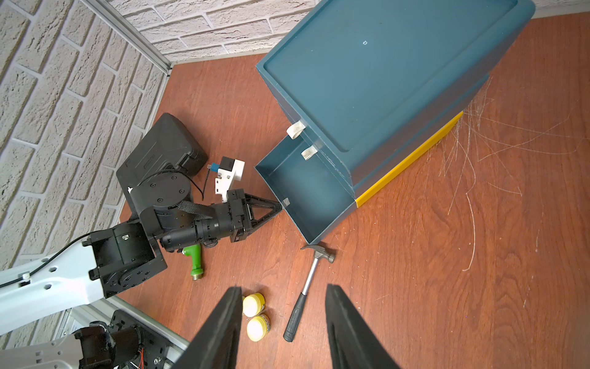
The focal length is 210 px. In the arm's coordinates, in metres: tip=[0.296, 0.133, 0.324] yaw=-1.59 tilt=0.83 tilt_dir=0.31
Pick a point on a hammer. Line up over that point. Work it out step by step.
Hammer: at (320, 252)
Spot straight below the gripper: (344, 264)
Offset right in the picture ≈ -0.040 m
Offset up in the picture ≈ 0.018 m
Picture right, in the arm's axes = (cos(yaw), sin(yaw)) = (cos(-1.59), sin(-1.59)) = (-0.019, -1.000)
Picture up, in the arm's axes = (-sin(yaw), cos(yaw)) = (1.000, -0.019)
Move = offset right * picture right + offset up * picture up = -0.040 * (-0.019, -1.000) + 0.018 * (1.000, -0.019) = (0.019, 0.040) m
Target = tip + move = (0.296, 0.133) + (0.019, 0.040) = (0.315, 0.173) m
Distance to move = sqrt(0.019^2 + 0.040^2) = 0.044 m
Lined up before the move (within 0.02 m)? 0.044 >= 0.02, so no
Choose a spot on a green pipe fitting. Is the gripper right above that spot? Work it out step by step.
Green pipe fitting: at (197, 269)
Spot straight below the gripper: (344, 264)
Offset right in the picture ≈ -0.320 m
Offset up in the picture ≈ -0.017 m
Picture right, in the arm's axes = (cos(yaw), sin(yaw)) = (cos(-1.59), sin(-1.59)) = (-0.019, -1.000)
Picture up, in the arm's axes = (-sin(yaw), cos(yaw)) = (1.000, -0.019)
Move = offset right * picture right + offset up * picture up = -0.320 * (-0.019, -1.000) + (-0.017) * (1.000, -0.019) = (-0.011, 0.320) m
Target = tip + move = (0.296, 0.133) + (-0.011, 0.320) = (0.285, 0.453) m
Distance to move = sqrt((-0.011)^2 + 0.320^2) = 0.320 m
Lined up (within 0.02 m)? 0.320 >= 0.02, so no
